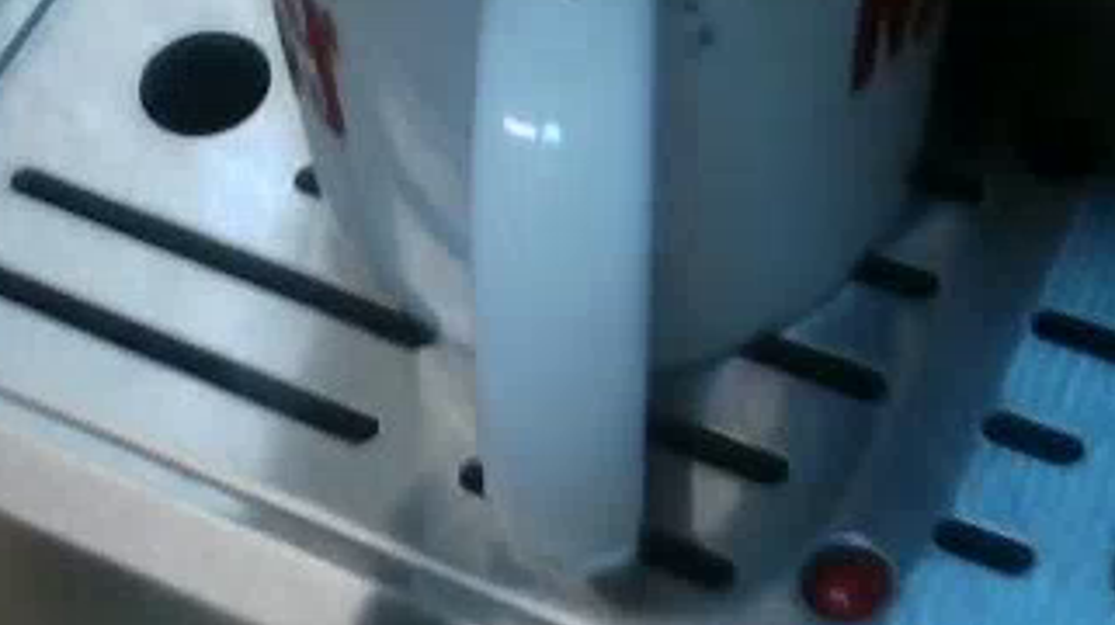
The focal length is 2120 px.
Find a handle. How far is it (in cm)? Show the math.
Pixel: (567, 19)
Edges: (474, 225), (651, 231)
Span in pixels = √((651 − 474)² + (231 − 225)²) = 177 px
Physical span ≈ 1.6 cm
Depth = focal length × physical span ÷ span in pixels = 2120 × 1.6 ÷ 177 = 19.2 cm
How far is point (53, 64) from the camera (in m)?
0.302
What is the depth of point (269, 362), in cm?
27.4
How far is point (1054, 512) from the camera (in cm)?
25.0
